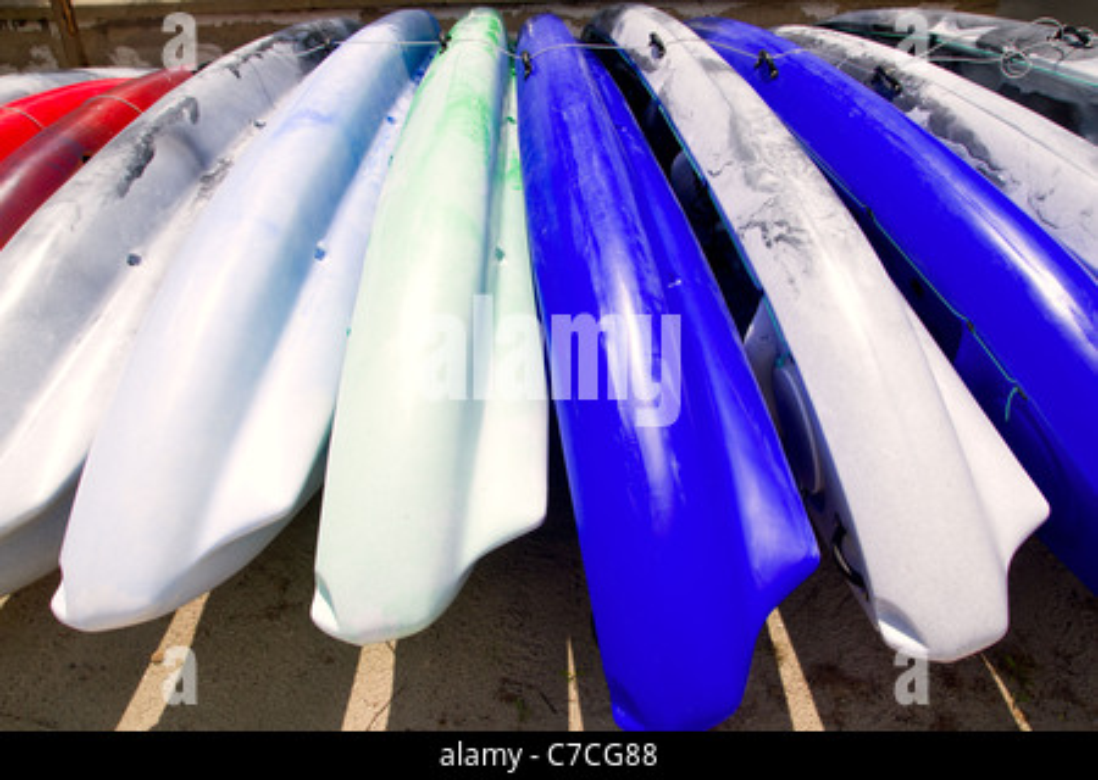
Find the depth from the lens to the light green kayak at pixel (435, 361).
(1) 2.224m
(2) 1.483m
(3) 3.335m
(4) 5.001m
(1) 2.224m
